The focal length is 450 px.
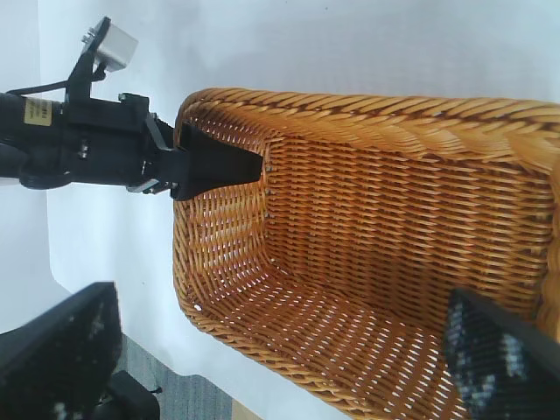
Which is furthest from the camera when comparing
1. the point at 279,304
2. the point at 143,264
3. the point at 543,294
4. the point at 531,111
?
the point at 143,264

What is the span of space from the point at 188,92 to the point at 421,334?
0.313 metres

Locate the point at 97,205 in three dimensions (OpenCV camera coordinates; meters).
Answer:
(-0.242, 0.007, 0.591)

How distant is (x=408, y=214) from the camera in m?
0.314

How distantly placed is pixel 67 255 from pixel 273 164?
42.7cm

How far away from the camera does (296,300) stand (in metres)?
0.365

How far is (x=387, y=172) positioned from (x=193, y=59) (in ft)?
0.781

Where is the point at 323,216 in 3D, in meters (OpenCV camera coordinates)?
(0.033, 0.013, 0.359)

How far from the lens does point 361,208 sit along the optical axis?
1.104ft

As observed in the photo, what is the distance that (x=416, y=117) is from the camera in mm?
222

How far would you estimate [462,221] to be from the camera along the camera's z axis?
291mm

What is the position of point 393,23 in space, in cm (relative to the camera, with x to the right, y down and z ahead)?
(7.7, -12.4, 31.6)

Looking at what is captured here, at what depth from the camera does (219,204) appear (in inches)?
14.53

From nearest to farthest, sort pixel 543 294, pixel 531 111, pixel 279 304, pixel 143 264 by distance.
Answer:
pixel 531 111 < pixel 543 294 < pixel 279 304 < pixel 143 264

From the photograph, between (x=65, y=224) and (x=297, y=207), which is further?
(x=65, y=224)

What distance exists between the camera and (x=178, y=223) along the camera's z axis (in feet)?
1.154

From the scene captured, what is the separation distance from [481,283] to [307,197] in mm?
144

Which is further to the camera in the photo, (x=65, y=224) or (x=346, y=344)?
(x=65, y=224)

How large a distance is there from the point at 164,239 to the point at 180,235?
16.4cm

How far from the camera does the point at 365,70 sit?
1.088ft

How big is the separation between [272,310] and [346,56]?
0.205 m

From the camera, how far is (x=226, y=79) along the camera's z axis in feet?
1.379

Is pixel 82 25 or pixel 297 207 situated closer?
pixel 297 207
